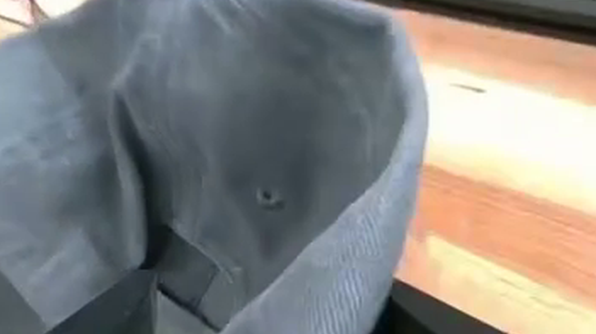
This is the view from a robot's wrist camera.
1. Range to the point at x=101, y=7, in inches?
7.1 inches.
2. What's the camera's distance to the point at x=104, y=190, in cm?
18.8 centimeters.
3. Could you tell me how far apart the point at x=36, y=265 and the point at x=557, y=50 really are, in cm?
22.8 centimeters.
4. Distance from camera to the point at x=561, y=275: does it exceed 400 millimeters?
Nope.
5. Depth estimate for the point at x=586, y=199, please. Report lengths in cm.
22.7 centimeters.
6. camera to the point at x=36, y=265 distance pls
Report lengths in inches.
7.0 inches.
